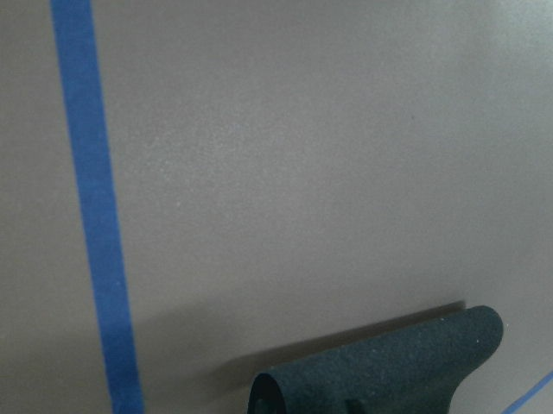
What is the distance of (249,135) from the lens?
14.7 cm

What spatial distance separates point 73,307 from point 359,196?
0.124 m

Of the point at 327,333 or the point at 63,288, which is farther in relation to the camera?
the point at 327,333

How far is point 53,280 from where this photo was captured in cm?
11.9

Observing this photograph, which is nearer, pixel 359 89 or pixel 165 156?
pixel 165 156

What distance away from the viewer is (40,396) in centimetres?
12.3

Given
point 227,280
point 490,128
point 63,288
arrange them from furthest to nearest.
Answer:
point 490,128, point 227,280, point 63,288

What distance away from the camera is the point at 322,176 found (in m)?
0.170

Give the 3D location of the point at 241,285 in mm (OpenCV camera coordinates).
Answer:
(-14, 32, 158)

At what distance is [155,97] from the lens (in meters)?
0.125

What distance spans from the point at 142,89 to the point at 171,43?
0.68 inches

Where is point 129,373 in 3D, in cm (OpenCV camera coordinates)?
(-5.1, 5.9, 13.8)

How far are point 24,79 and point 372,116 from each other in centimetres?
13.4

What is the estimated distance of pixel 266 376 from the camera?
159 mm

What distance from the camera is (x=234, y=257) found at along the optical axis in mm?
153

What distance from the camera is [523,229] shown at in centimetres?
28.7

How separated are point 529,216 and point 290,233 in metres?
0.215

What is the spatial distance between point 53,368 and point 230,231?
0.234 feet

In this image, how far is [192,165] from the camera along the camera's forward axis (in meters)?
0.136

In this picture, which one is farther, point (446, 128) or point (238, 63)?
point (446, 128)

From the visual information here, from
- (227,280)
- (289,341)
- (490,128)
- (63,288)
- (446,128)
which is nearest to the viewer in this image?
(63,288)

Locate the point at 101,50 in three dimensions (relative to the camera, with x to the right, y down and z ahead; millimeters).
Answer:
(-50, -45, 114)
